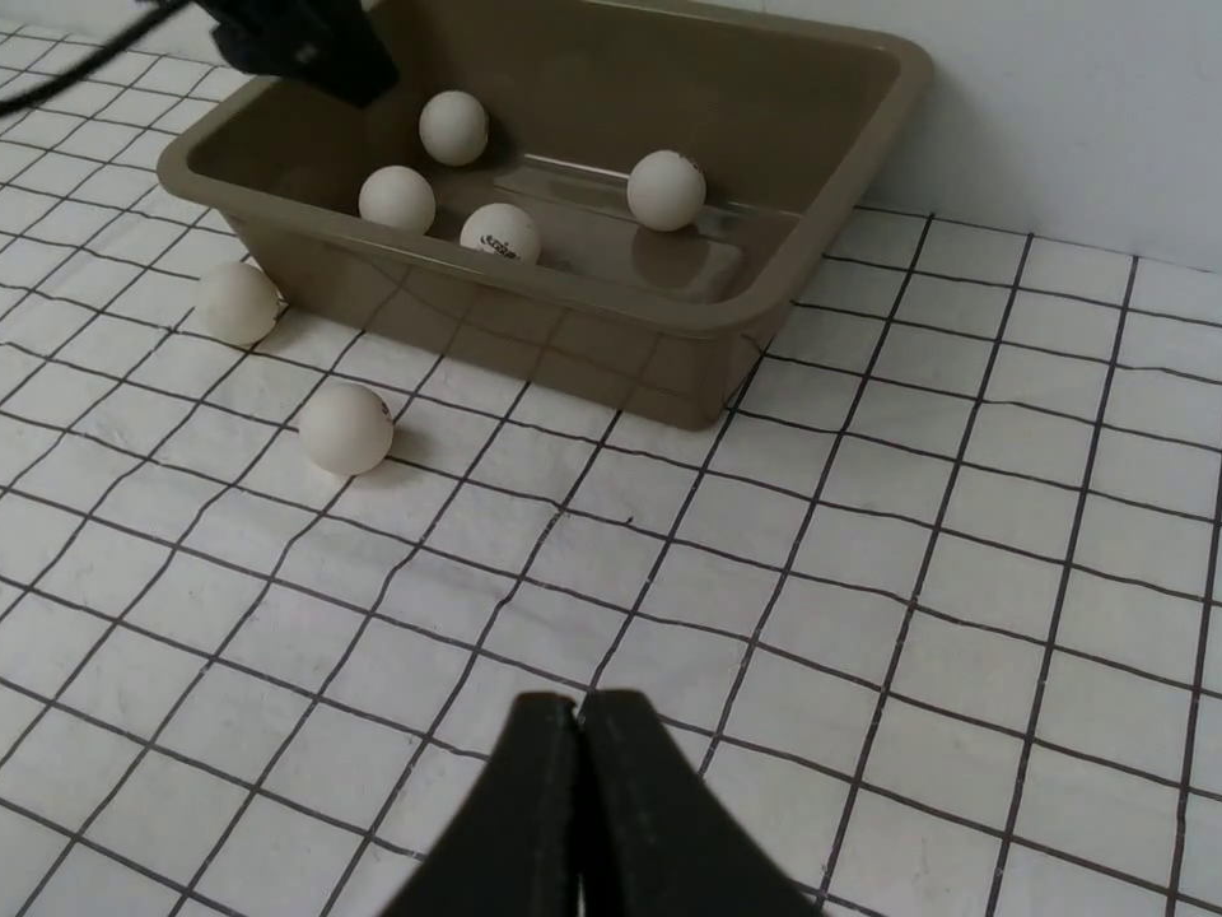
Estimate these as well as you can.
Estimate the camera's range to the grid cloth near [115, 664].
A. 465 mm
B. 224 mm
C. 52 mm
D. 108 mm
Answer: A
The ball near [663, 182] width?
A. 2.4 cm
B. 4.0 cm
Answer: B
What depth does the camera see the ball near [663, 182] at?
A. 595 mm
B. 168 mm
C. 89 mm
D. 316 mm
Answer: A
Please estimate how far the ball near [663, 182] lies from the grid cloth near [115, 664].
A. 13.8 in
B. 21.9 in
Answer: A
